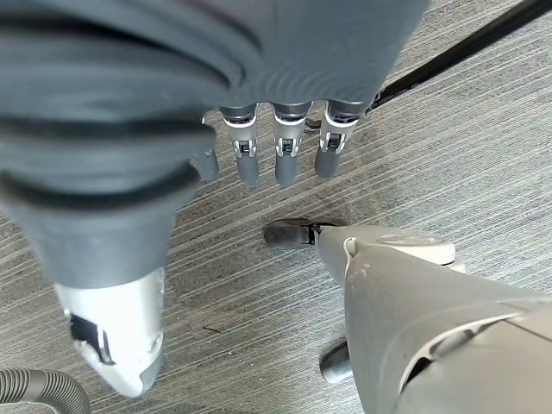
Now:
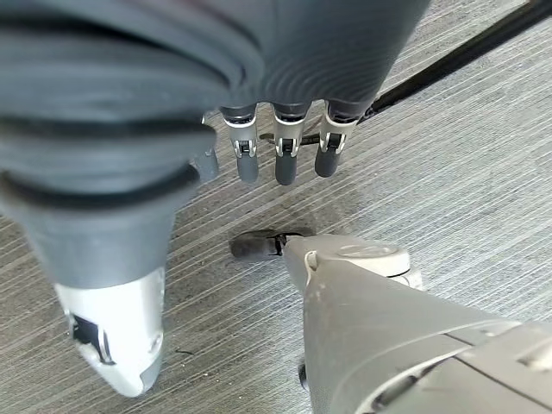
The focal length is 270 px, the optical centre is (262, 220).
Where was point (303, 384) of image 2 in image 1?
[323, 373]
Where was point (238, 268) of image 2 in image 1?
[269, 254]
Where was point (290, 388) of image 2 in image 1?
[310, 376]
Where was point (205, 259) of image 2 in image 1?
[238, 242]
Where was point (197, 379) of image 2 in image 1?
[222, 356]
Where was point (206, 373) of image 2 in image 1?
[230, 352]
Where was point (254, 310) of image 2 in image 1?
[280, 296]
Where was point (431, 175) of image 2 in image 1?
[477, 175]
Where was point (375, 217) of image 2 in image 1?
[413, 214]
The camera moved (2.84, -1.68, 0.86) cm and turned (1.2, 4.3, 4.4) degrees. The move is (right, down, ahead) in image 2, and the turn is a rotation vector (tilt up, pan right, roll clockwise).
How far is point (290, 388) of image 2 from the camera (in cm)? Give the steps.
Same point in image 1: (310, 376)
Lens distortion: small
Without the rotation = (310, 376) rotated by (-1.2, -4.3, -4.4) degrees = (302, 378)
Shift in x = 302 − 290 = 12 px
Pixels from centre = 302 − 262 = 40 px
Depth = (focal length × move right − pixels from centre × move ahead) / shift = (270 × 2.84 − 40 × 0.86) / 12 = (766.8 − 34.4) / 12 = 732.4 / 12 = 61.0 cm
